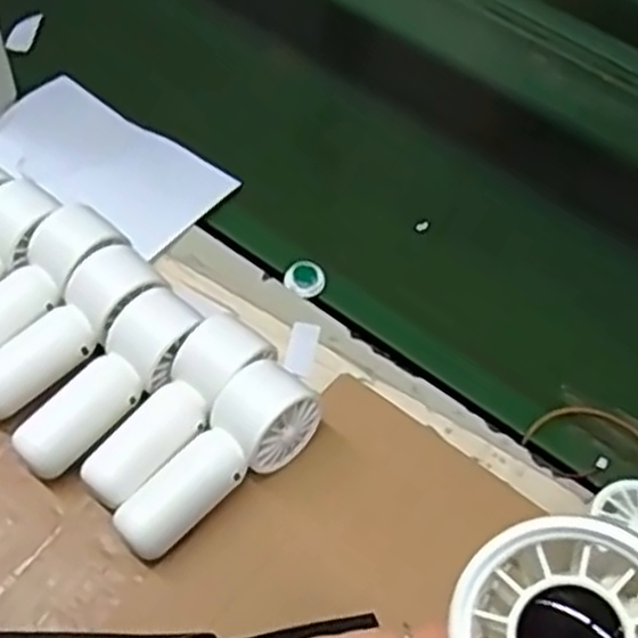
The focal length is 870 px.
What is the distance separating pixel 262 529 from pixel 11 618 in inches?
4.77

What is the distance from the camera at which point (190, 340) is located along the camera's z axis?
0.42 meters

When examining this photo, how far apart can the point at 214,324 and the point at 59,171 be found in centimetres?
19.3

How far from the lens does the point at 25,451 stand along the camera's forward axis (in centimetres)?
41.0

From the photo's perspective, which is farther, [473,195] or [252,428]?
[473,195]

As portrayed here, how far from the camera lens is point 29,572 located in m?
0.40

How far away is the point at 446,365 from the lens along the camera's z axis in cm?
84.5

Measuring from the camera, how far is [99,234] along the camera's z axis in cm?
46.0

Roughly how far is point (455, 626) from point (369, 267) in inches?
26.12

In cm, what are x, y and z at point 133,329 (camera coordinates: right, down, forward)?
(-9.2, 0.6, 43.1)

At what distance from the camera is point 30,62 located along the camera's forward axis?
0.63 m

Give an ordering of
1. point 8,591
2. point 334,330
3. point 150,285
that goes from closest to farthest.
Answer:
point 8,591, point 150,285, point 334,330

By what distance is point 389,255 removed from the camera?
0.83 metres

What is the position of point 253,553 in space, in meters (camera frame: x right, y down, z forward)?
(-0.031, 0.112, 0.408)

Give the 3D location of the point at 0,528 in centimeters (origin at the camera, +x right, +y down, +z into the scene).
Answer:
(-15.2, 10.0, 40.5)

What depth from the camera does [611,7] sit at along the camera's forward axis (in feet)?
2.35

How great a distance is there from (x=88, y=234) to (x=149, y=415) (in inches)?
4.15

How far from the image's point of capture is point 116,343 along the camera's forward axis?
0.43 metres

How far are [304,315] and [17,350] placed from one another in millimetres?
157

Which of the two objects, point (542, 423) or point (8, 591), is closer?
point (8, 591)

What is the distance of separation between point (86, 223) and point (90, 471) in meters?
0.13

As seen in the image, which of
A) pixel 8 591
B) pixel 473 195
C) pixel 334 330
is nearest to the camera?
pixel 8 591

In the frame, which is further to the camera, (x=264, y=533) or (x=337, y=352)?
(x=337, y=352)
